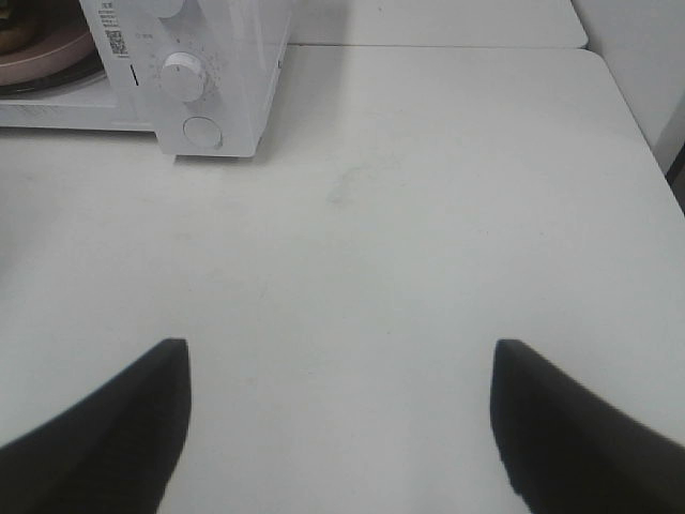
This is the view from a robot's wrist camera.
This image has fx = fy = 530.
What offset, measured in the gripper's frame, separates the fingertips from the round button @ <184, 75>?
left by 12.3cm, up by 3.8cm and forward by 36.4cm

